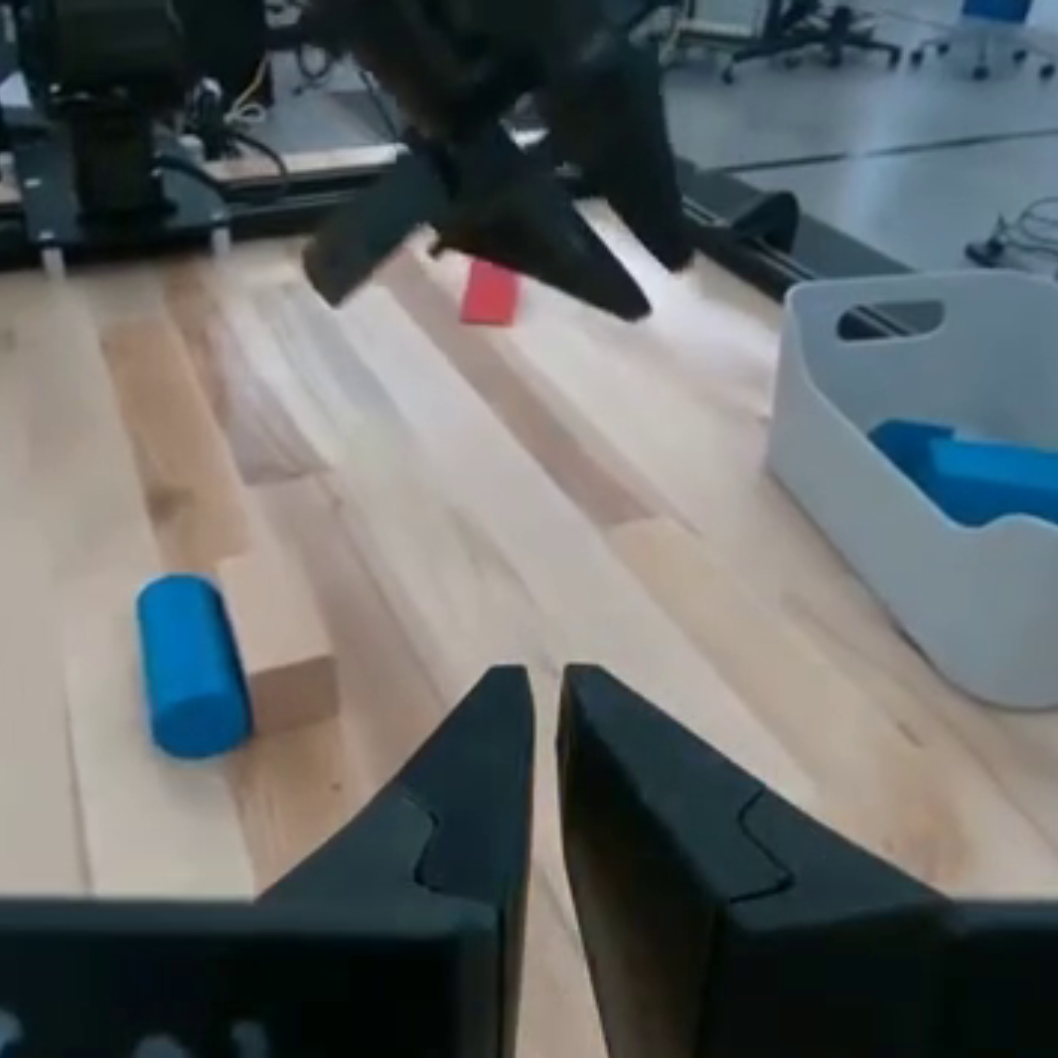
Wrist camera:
Input: I'd like the distance from the camera to the blue block at (189, 654).
Output: The blue block at (189, 654) lies at roughly 12.3 inches from the camera.
Input: Can you tell whether the blue block at (189, 654) is broader than 0.7 inches? (Y/N)
Output: Y
